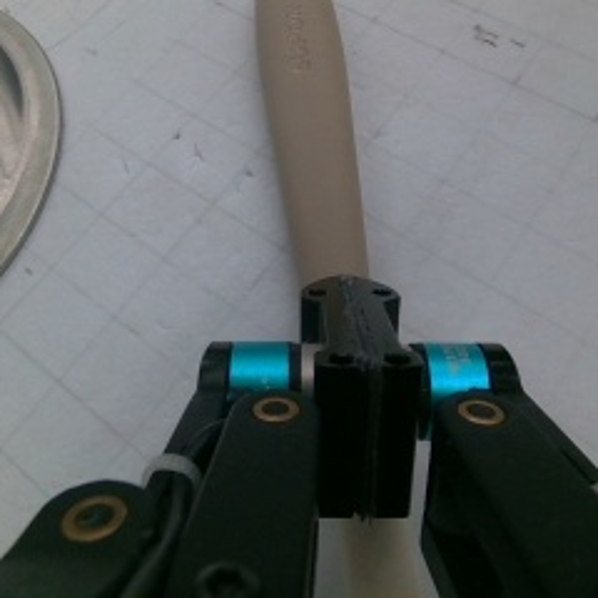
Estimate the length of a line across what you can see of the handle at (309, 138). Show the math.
Real size ≈ 2.0 cm
Opposite edges: (275, 143), (351, 133)
Apparent size = √((351 − 275)² + (143 − 133)²) = 77 px
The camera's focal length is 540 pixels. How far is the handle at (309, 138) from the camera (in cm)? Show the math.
Depth = focal length × real size / apparent size = 540 × 2.0 / 77 = 14.0 cm
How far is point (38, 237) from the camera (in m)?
0.144
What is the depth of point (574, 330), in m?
0.122
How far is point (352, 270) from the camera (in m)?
0.110
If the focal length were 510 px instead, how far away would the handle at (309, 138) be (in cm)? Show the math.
Depth = focal length × real size / apparent size = 510 × 2.0 / 77 = 13.2 cm
